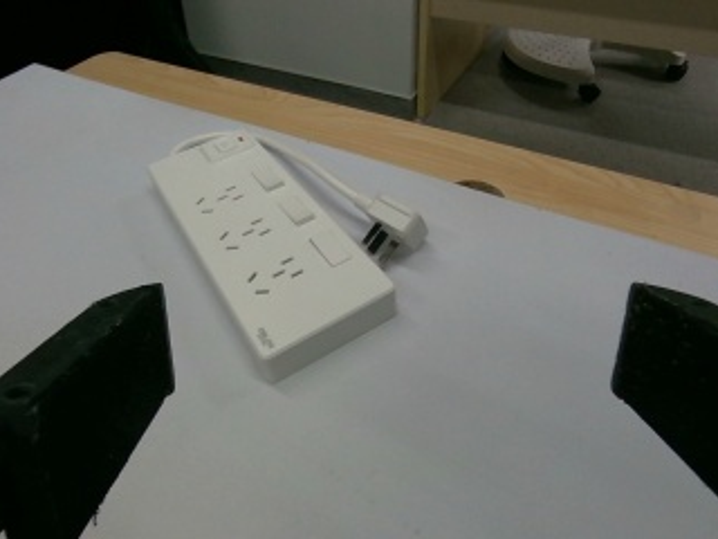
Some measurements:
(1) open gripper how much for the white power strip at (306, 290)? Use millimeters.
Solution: Just about 85 mm.
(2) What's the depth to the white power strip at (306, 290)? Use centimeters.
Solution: Approximately 27.9 cm.
